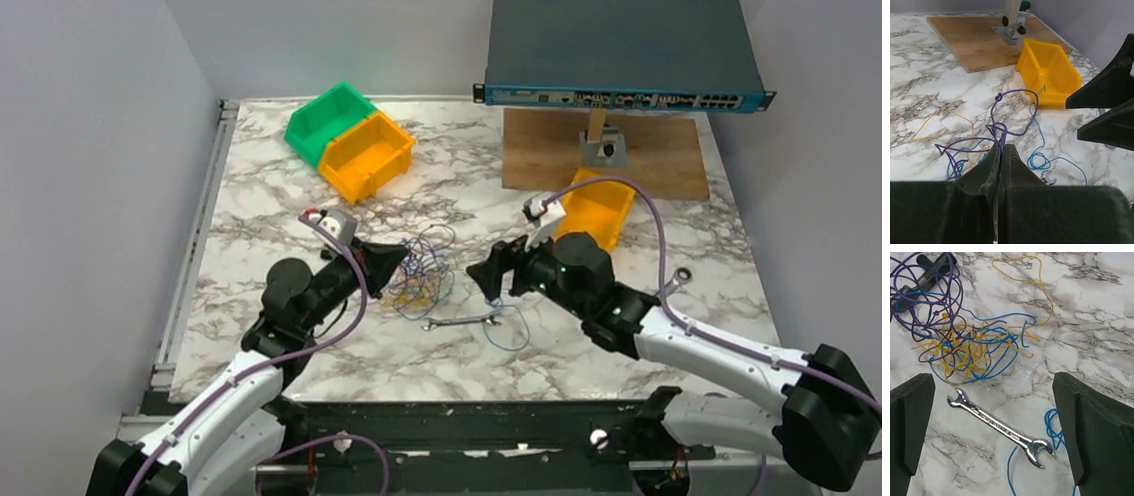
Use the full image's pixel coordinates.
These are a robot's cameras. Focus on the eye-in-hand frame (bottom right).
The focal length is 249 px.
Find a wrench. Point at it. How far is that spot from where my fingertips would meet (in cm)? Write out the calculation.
Where the fingertips would meet: at (992, 378), depth: about 14.9 cm
Wrench: at (997, 426), depth: about 29.4 cm
Ahead = object depth - fingertip depth = 29.4 - 14.9 = 14.5 cm
Right of the fingertips: about 0.0 cm
Down from the fingertips: about 7.7 cm
Straight-line distance = sqrt(ahead^2 + right^2 + down^2) = sqrt(14.5^2 + 0.0^2 + 7.7^2) = 16.4 cm
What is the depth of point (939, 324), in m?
0.366
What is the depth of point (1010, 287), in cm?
36.0
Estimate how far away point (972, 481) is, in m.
0.283
